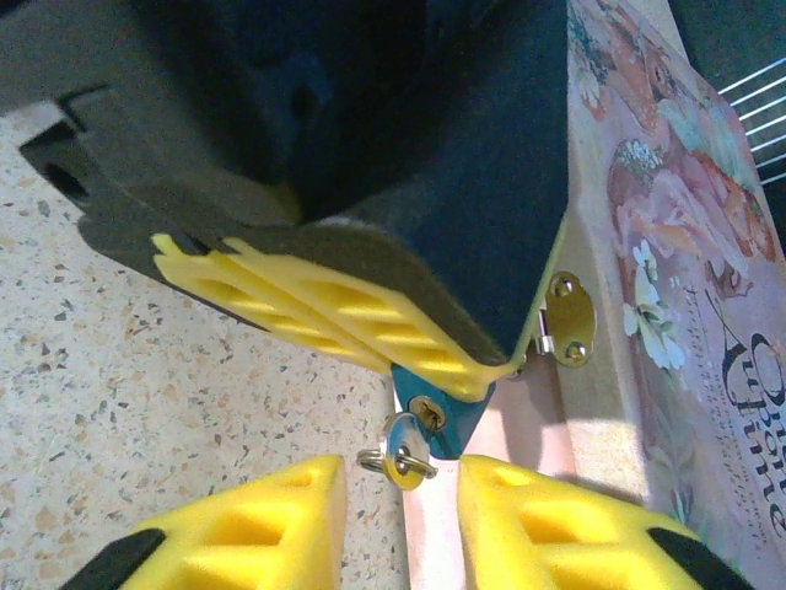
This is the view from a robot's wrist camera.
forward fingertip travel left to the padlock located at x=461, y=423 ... 0.01 m
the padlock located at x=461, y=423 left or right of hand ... right
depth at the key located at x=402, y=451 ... 0.09 m
